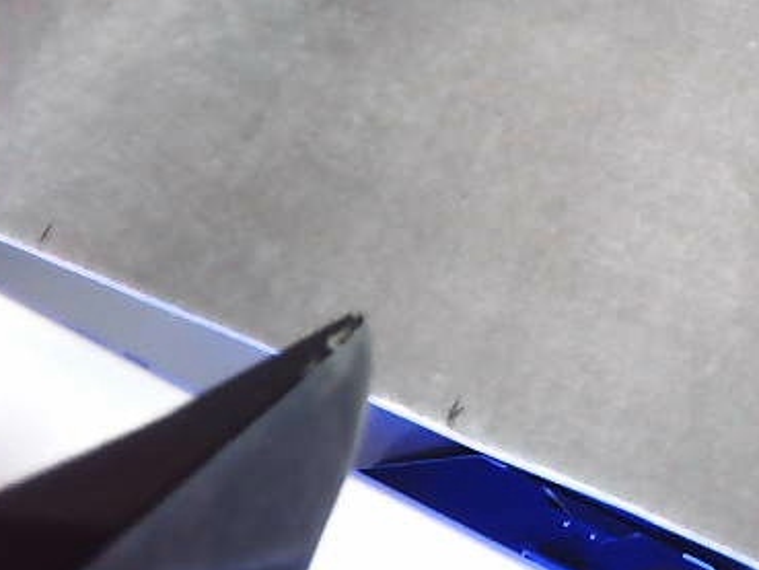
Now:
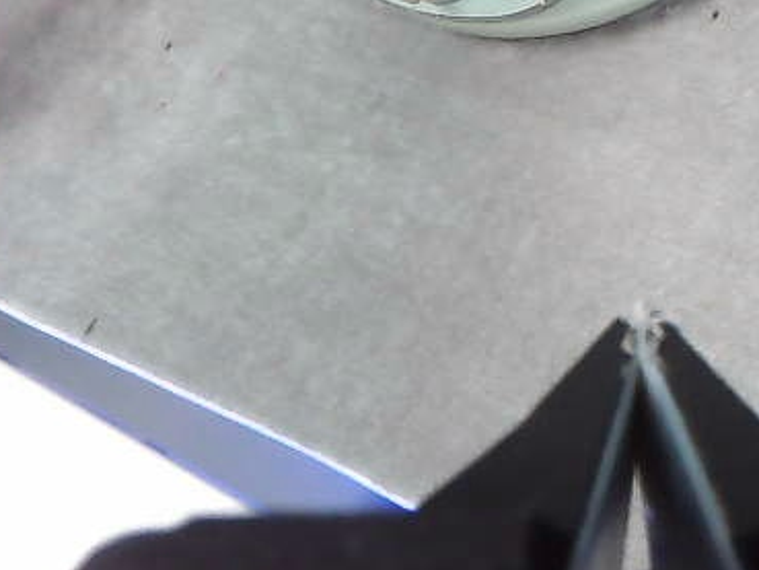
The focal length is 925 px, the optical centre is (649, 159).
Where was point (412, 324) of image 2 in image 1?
[376, 223]
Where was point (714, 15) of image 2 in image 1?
out of view
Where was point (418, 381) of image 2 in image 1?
[384, 280]
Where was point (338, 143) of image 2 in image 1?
[292, 40]
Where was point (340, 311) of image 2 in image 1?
[301, 212]
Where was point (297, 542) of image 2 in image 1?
on the gripper
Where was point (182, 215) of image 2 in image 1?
[132, 117]
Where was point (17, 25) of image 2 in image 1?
out of view
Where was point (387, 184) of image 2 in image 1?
[345, 81]
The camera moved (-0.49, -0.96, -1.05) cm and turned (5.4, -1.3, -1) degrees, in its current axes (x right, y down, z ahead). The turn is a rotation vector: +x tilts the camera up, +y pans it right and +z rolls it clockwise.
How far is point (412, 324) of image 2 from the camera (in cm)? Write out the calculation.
In image 1: (376, 223)
Lens distortion: small
Without the rotation = (376, 223) rotated by (-5.4, 1.3, 1) degrees = (394, 306)
Shift in x = 394 − 412 = -18 px
Pixels from centre = 394 − 649 = -255 px
Depth = (focal length × move right − pixels from centre × move ahead) / shift = (925 × (-0.49) − (-255) × (-1.05)) / (-18) = (-453.25 − 267.75) / (-18) = -721 / (-18) = 40.1 cm
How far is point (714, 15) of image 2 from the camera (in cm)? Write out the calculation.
In image 1: out of view, so can't triangulate
Depth ≈ 44.8 cm
